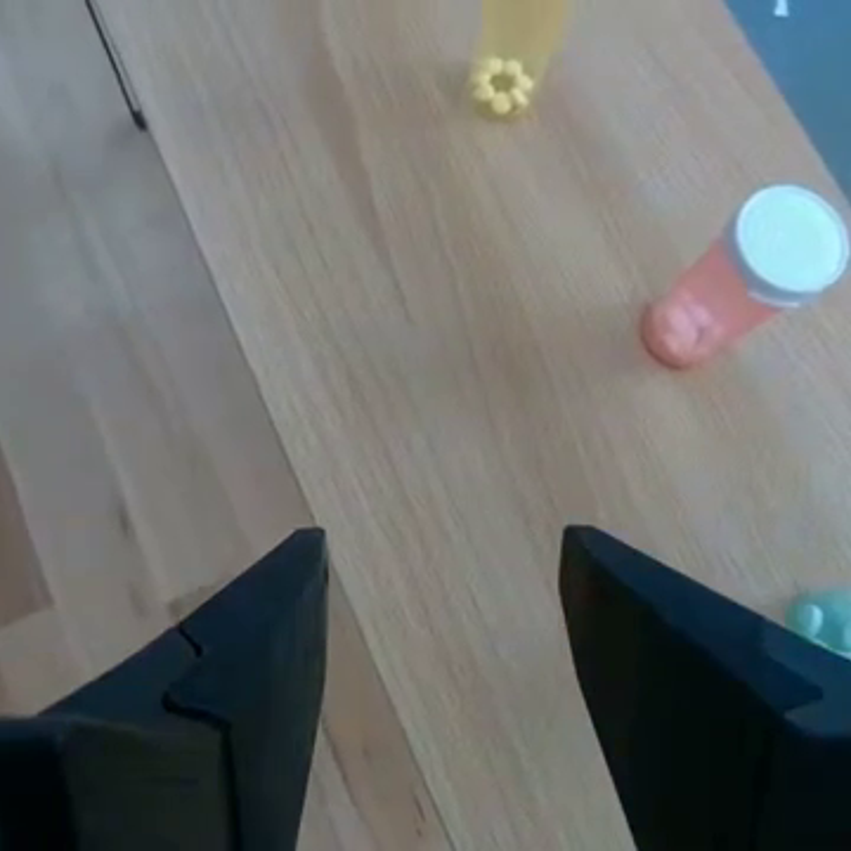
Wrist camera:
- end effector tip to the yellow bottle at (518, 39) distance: 0.17 meters
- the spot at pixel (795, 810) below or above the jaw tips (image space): below
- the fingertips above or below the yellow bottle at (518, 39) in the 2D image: below
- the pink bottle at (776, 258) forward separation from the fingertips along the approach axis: 0.08 meters
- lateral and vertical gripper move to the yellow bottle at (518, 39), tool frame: 0.03 meters right, then 0.08 meters up
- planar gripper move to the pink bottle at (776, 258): 0.08 meters right, then 0.03 meters up
